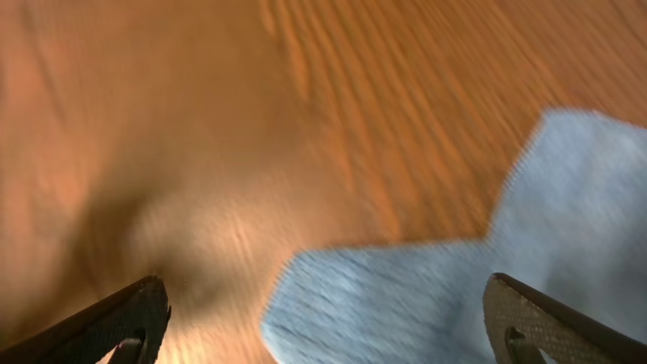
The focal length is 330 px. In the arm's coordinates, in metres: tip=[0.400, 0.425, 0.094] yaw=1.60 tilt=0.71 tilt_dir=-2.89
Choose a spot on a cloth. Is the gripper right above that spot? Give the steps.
Cloth: pixel (376, 304)
Where the gripper would land: (353, 285)
Offset right in the image ~ 0.013 m
Offset up in the image ~ -0.010 m
Image right, in the arm's axes = (cos(yaw), sin(yaw)) = (cos(1.60), sin(1.60)) = (-0.029, 1.000)
Image up, in the arm's axes = (-sin(yaw), cos(yaw)) = (-1.000, -0.029)
Move = offset right * image right + offset up * image up = 0.013 * (-0.029, 1.000) + (-0.010) * (-1.000, -0.029) = (0.010, 0.013) m
New position = tip + move = (0.400, 0.425) + (0.010, 0.013) = (0.410, 0.438) m
Distance to move = sqrt(0.010**2 + 0.013**2) = 0.016 m
Lined up (within 0.02 m)? 0.016 < 0.02, so yes
